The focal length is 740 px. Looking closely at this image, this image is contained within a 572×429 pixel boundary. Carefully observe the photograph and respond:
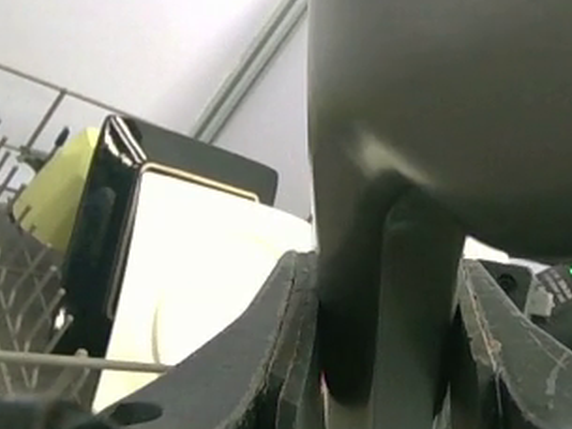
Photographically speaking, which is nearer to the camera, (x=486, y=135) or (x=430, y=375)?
(x=486, y=135)

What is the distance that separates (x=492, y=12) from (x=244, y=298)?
2.001 feet

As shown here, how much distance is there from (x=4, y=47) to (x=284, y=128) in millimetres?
366

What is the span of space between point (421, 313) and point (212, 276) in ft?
1.790

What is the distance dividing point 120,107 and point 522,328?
2.882ft

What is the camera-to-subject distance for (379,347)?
117 mm

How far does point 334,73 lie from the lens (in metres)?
0.099

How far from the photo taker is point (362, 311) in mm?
114

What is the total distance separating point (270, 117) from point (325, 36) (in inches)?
36.59

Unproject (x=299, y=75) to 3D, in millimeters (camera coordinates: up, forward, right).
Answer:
(187, 996, 19)

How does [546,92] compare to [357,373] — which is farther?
[357,373]

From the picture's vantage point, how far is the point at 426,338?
0.117 meters

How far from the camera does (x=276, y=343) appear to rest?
3.80 inches

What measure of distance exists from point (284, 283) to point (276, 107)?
0.907 m

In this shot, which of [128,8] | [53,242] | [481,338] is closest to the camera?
[481,338]

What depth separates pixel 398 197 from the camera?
0.096m

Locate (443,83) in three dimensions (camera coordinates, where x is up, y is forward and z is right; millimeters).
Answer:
(15, 84, 18)

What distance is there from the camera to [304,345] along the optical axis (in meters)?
0.098

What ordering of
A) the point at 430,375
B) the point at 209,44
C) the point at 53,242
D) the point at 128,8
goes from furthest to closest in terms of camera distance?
1. the point at 209,44
2. the point at 128,8
3. the point at 53,242
4. the point at 430,375

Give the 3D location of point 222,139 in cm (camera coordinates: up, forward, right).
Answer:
(10.7, 106.9, -8.7)

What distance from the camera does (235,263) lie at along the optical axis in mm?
671

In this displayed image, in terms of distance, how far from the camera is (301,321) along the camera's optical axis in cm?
10.5

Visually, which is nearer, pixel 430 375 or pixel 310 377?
pixel 310 377
